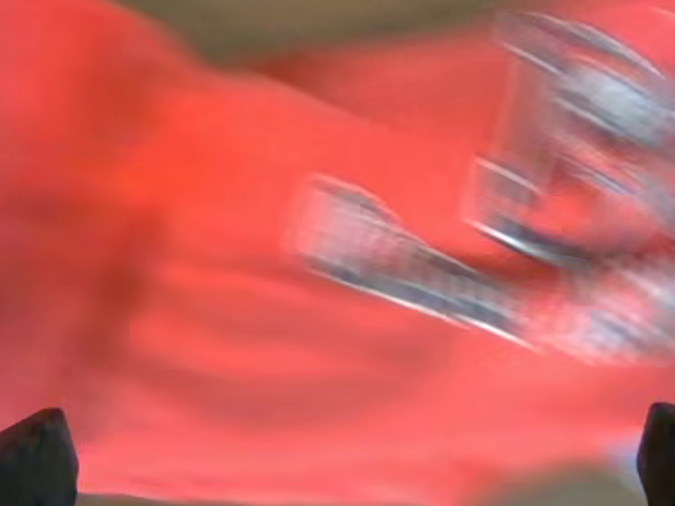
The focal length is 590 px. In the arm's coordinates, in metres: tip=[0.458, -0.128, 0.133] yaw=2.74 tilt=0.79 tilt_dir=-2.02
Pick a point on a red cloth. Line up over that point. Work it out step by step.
Red cloth: at (54, 177)
Going straight down, the gripper lands at: (341, 435)
Error right in the picture ≈ -0.125 m
Error up in the picture ≈ 0.102 m
Picture right, in the arm's axes = (cos(yaw), sin(yaw)) = (cos(2.74), sin(2.74)) = (-0.920, 0.391)
Picture up, in the arm's axes = (-sin(yaw), cos(yaw)) = (-0.391, -0.920)
Move = error right × picture right + error up × picture up = -0.125 × (-0.920, 0.391) + 0.102 × (-0.391, -0.920) = (0.075, -0.143) m
Goal = tip + move = (0.458, -0.128) + (0.075, -0.143) = (0.533, -0.271) m
Length of the move = √(0.075² + (-0.143)²) = 0.161 m
Already lined up (within 0.02 m)? 0.161 ≥ 0.02, so no
